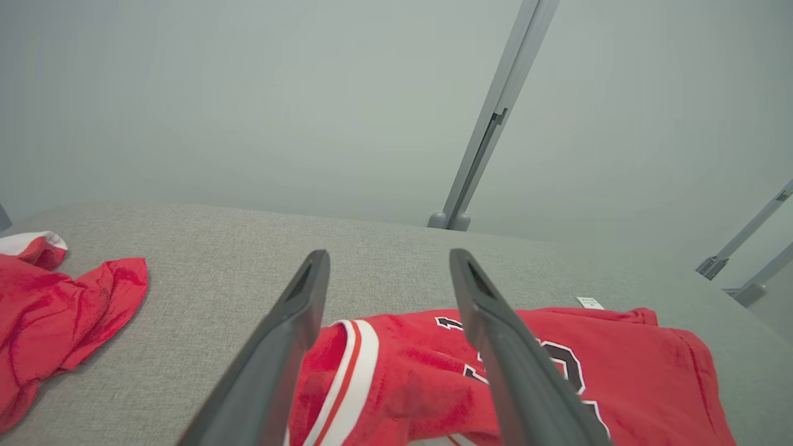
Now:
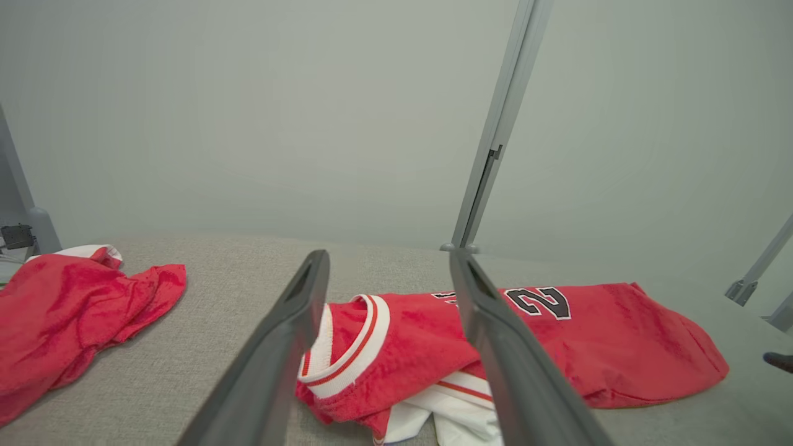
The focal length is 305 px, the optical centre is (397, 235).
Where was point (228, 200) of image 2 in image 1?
[195, 159]
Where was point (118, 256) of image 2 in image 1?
[61, 244]
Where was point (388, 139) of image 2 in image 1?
[382, 95]
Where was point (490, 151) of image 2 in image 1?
[494, 115]
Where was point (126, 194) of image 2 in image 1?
[72, 150]
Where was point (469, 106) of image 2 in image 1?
[476, 62]
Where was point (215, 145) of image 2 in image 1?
[176, 93]
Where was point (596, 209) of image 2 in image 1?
[593, 182]
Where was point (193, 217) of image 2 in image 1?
[155, 177]
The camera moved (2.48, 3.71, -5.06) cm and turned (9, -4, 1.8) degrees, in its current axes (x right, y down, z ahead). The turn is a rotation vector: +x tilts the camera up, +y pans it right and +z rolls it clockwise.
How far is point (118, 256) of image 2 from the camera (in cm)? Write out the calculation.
Same point in image 1: (61, 244)
Lens distortion: too large to triangulate
Estimated depth ≈ 32.9 cm
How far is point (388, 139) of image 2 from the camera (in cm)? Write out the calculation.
Same point in image 1: (382, 95)
Lens distortion: small
Without the rotation = (382, 95) rotated by (-9, 4, -1.8) degrees = (400, 150)
Parallax in x = 400 − 388 = 12 px
Pixels from centre = 400 − 397 = 3 px
Depth = (focal length × move right − pixels from centre × move ahead) / parallax = (305 × 2.48 − 3 × (-5.06)) / 12 = (756.4 − (-15.18)) / 12 = 771.58 / 12 = 64.3 cm
